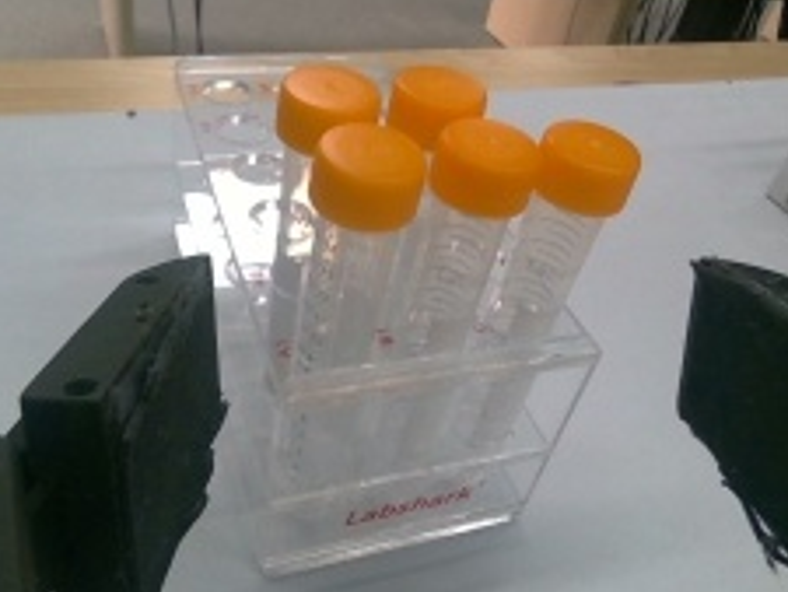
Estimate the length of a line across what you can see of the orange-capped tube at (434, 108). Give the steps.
Physical size: about 2.0 cm
Edges: (390, 108), (485, 108)
Size in the image = 485 - 390 = 95 px
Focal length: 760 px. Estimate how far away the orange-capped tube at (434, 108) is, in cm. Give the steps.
Distance = focal length * physical size / size in the image = 760 * 2.0 / 95 = 16.0 cm
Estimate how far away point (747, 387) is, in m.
0.090
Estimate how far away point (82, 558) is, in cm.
7.2
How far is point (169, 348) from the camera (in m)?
0.081
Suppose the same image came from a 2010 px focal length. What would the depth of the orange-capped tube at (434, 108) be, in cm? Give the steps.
Distance = focal length * physical size / size in the image = 2010 * 2.0 / 95 = 42.3 cm
